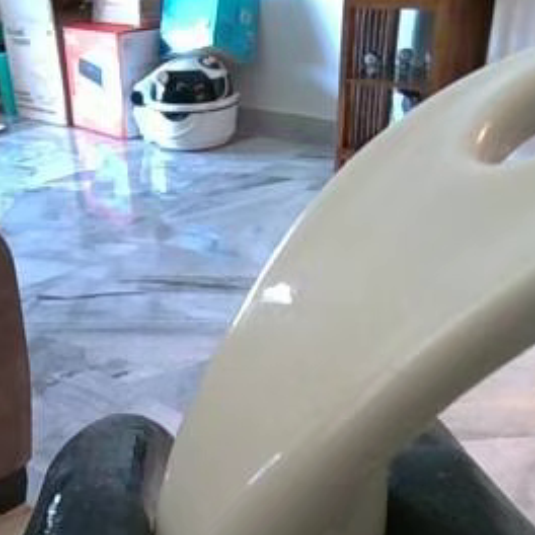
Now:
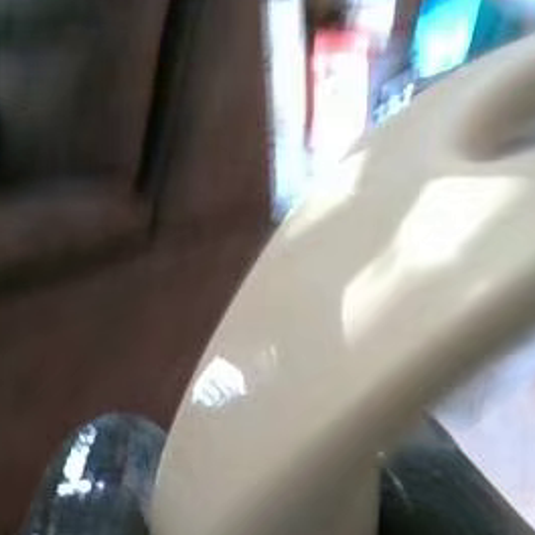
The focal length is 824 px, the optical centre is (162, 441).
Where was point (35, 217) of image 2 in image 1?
out of view
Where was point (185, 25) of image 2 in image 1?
out of view
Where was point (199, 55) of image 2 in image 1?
out of view
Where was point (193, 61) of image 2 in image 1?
out of view
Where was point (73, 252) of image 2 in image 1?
out of view
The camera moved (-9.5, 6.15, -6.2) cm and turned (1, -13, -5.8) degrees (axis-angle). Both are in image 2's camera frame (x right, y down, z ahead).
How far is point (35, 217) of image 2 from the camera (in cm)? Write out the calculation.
Same point in image 1: out of view, so can't triangulate
Estimated depth ≈ 95.0 cm
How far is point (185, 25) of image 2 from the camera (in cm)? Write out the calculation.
Same point in image 1: out of view, so can't triangulate
Estimated depth ≈ 94.9 cm
